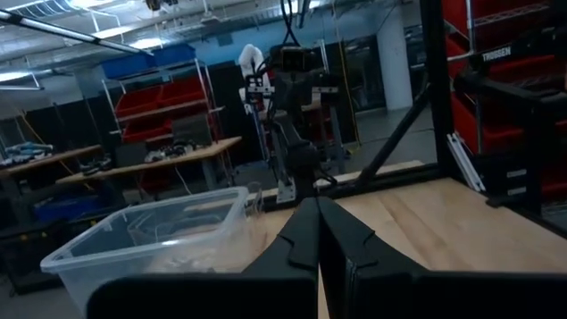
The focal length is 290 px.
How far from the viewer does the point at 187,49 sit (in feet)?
11.04

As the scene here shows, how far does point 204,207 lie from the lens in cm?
47.5

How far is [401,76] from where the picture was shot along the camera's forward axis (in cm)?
429.5

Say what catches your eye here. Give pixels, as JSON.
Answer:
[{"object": "dark bar", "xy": [504, 54]}]

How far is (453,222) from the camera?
52.6 cm

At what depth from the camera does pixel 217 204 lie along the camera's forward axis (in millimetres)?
474

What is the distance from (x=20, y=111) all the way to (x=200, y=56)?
2524mm

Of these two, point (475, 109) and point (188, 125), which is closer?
point (475, 109)

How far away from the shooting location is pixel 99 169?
2.79 m

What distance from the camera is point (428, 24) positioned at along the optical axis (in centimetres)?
64.9

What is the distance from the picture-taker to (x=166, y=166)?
2763mm

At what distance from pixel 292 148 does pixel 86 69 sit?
4252 mm

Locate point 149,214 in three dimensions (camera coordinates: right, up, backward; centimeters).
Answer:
(-23.0, -9.5, -49.5)

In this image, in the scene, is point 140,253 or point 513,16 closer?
point 140,253

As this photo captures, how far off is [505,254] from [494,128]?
1.37 meters

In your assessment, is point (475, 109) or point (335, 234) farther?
point (475, 109)

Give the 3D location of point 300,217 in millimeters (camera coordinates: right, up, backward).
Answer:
(5, -17, -86)

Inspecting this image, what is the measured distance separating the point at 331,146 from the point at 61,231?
8.935ft
